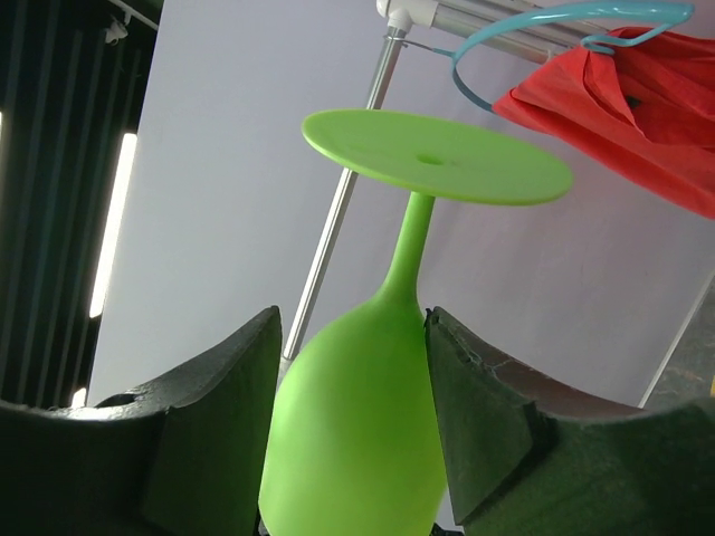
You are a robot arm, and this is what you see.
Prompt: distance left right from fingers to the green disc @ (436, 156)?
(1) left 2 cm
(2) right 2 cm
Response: 2

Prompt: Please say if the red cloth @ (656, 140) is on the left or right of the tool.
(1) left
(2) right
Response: 2

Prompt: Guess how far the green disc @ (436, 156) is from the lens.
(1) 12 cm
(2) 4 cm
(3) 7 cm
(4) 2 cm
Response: 1

